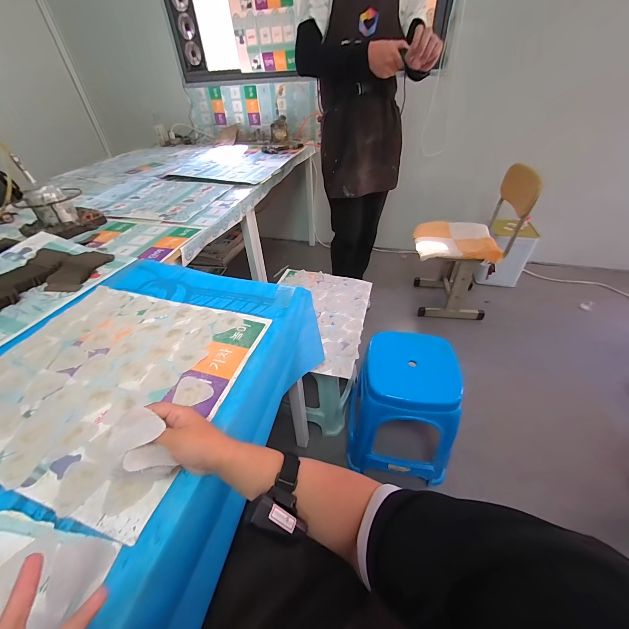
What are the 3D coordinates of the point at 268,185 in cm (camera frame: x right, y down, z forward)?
(-21.8, -60.5, 135.4)

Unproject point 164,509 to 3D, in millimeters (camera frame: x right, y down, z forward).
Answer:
(-182, 236, 349)

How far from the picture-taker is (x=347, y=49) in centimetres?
101.4

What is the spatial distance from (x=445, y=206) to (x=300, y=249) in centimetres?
110.2

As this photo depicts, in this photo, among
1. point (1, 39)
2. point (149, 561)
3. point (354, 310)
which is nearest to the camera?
point (149, 561)

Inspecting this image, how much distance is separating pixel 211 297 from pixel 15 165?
0.786 metres

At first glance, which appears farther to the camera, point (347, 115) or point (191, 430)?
point (347, 115)

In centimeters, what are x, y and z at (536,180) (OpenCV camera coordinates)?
(89.8, -54.2, 116.5)

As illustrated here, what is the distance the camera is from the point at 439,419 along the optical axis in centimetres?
83.2

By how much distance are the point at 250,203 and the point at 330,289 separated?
49.2 cm

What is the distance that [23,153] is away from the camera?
1.853m

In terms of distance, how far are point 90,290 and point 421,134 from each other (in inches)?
71.49

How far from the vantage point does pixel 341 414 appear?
1.138m

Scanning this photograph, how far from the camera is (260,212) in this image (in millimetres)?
2285

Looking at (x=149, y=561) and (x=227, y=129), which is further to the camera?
(x=227, y=129)

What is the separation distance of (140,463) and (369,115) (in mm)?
1287

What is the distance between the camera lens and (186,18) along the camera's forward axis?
1628 millimetres

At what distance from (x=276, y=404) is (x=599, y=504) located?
54.77 inches

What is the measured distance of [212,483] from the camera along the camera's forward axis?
0.389m

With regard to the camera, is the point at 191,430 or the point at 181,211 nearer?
the point at 191,430

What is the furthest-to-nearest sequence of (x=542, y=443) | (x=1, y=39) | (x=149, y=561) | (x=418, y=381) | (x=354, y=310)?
(x=1, y=39) → (x=542, y=443) → (x=354, y=310) → (x=418, y=381) → (x=149, y=561)

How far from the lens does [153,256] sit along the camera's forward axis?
2.727ft

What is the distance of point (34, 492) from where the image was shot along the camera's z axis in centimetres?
36.7
